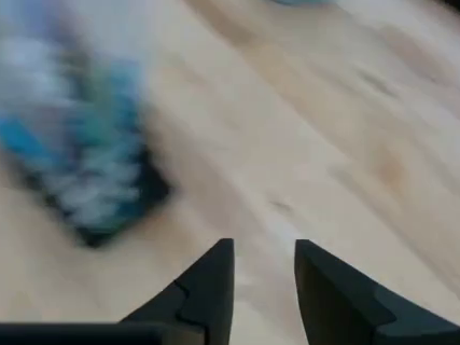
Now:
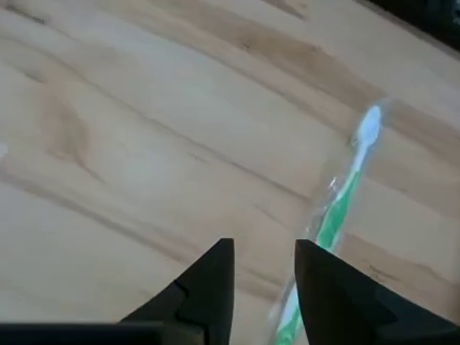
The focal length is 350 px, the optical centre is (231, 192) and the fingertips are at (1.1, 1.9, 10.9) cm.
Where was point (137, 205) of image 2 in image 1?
[430, 235]
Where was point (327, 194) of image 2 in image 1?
out of view
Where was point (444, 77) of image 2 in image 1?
out of view
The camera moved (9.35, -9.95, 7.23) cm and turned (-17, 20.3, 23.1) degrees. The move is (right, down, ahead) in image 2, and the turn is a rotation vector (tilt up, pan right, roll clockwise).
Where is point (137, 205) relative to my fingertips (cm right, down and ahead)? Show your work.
Same point in image 1: (430, 235)
Lens distortion: small
With the camera's turn undone = (430, 235) rotated by (17, -20.3, -23.1) degrees = (275, 82)
Disparity in x = 275 - 137 = 138 px
Pixels from centre = 275 - 231 = 44 px
Depth = (focal length × move right - pixels from centre × move ahead) / disparity = (350 × 9.35 - 44 × 7.23) / 138 = (3272.5 - 318.12) / 138 = 2954.38 / 138 = 21.4 cm
Right of the camera = (x - centre x) × depth / focal length = (137 - 231) × 21.4 / 350 = -5.7 cm
Down from the camera = (y - centre y) × depth / focal length = (205 - 192) × 21.4 / 350 = 0.8 cm
Offset = (right, down, depth) - fingertips = (-5.7, 0.8, 21.4) - (1.1, 1.9, 10.9) = (-6.8, -1.1, 10.5) cm
Between the fingers? no
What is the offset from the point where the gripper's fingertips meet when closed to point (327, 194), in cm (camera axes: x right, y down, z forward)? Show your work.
Same point in image 1: out of view, so can't triangulate
Depth ≈ 24.1 cm
Right of the camera = (x - centre x) × depth / focal length = (327 - 231) × 24.1 / 350 = 6.6 cm
Down from the camera = (y - centre y) × depth / focal length = (194 - 192) × 24.1 / 350 = 0.1 cm
Offset = (right, down, depth) - fingertips = (6.6, 0.1, 24.1) - (1.1, 1.9, 10.9) = (5.5, -1.8, 13.2) cm
Between the fingers? no
